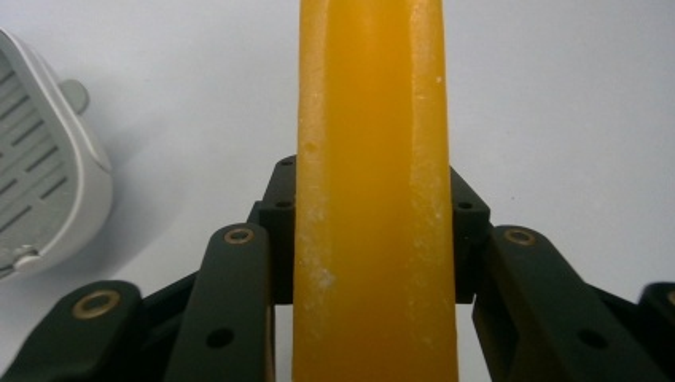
Query: how far away is the block located at 374,191 from the camera in this shot
Result: The depth is 73 mm.
Query: Which is the more faraway one, point 62,128 or point 518,222?
Result: Point 518,222 is the farther one.
Query: What's the distance to point 312,360 from the camera position?
Result: Depth: 69 mm.
Query: Is it point 632,109 or point 433,206 that's farther from the camera?
Result: point 632,109
Query: Distance of point 632,109 relative to the block located at 374,191?
Result: Approximately 269 mm.
